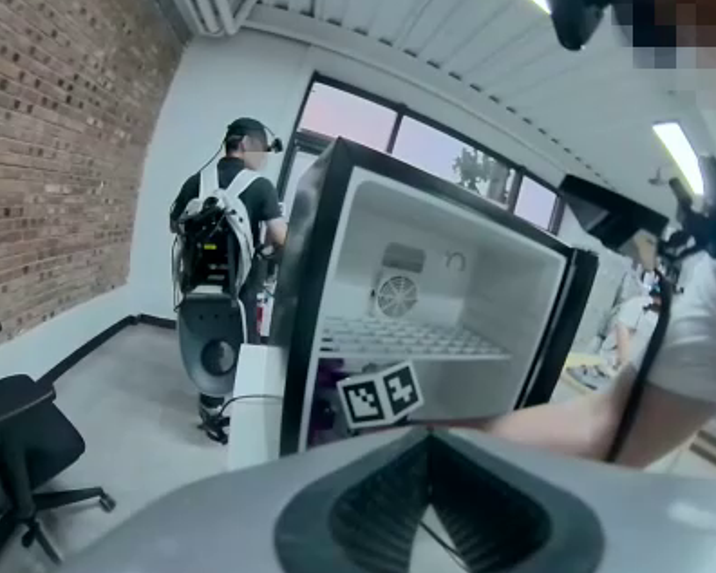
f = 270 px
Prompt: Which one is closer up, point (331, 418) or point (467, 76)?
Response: point (331, 418)

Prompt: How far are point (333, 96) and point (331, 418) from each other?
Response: 2650 millimetres

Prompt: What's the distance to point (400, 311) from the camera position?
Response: 478 millimetres

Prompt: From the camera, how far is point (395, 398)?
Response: 314 millimetres

